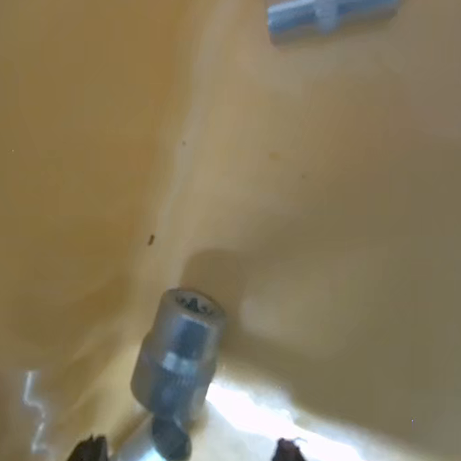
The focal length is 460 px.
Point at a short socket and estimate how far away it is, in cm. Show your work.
Position in the image: (181, 343)
Endpoints: (142, 342), (216, 367)
Size in pixels = sqrt((216 - 142)^2 + (367 - 342)^2) = 78 px
Physical size ≈ 1.8 cm
Depth = focal length * physical size / size in pixels = 460 * 1.8 / 78 = 10.6 cm
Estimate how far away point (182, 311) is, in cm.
10.3
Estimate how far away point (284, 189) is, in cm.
10.1
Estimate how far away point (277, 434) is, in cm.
11.2
